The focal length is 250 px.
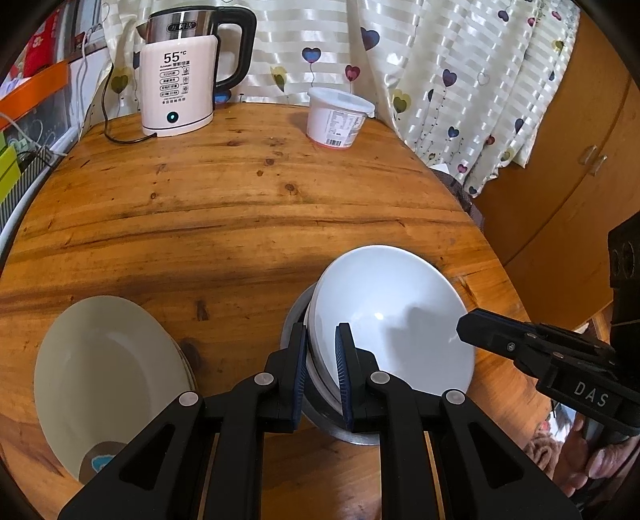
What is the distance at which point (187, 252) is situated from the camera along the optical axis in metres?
0.210

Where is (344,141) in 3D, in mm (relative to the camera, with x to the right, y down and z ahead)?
(45, -218, 380)

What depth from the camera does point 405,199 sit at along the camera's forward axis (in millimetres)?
349

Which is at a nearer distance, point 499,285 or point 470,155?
point 499,285

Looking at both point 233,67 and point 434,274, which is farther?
point 233,67

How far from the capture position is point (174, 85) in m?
0.253

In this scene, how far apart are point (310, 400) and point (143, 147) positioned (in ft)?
1.403

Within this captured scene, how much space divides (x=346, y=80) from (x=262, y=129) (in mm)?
325

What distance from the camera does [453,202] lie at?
1.298 feet

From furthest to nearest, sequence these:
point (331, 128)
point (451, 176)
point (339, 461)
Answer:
point (451, 176)
point (331, 128)
point (339, 461)

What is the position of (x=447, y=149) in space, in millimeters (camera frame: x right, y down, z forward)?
(505, -468, 787)

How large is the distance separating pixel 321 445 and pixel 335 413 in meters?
0.052

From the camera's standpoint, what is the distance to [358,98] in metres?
0.368

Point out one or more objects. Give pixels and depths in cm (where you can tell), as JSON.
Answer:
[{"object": "lidded tub", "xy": [338, 118], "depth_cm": 33.7}, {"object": "cream plate", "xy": [104, 368]}, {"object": "round wooden table", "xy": [240, 200], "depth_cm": 26.4}, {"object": "steel bowl", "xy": [320, 416], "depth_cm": 12.4}, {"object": "electric kettle", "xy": [180, 80], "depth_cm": 25.2}]

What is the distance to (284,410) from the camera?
0.228 ft

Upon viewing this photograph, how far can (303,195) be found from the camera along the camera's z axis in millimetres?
293

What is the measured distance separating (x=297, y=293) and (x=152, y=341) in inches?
5.00

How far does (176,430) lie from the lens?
50 millimetres
